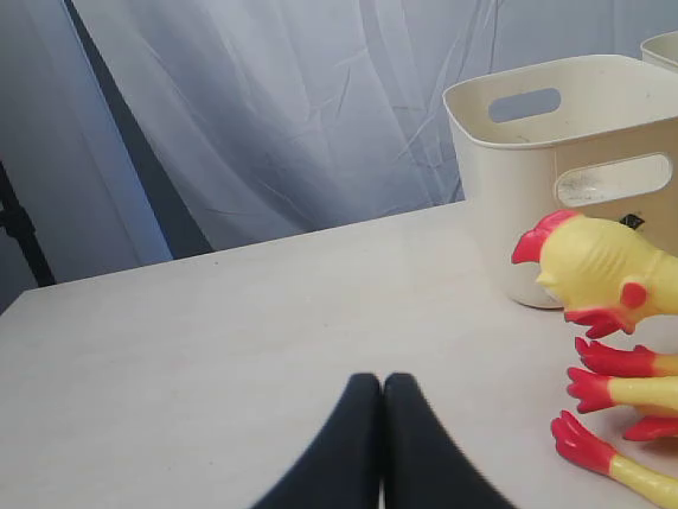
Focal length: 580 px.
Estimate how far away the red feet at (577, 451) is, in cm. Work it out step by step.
Physical size ≈ 2.0 cm
Edges: (570, 461), (591, 433)
Apparent size = √((591 − 570)² + (461 − 433)²) = 35 px
Depth = focal length × physical size / apparent size = 580 × 2.0 / 35 = 33.1 cm
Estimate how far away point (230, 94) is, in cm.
81.9
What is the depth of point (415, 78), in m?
0.770
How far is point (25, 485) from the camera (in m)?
0.413
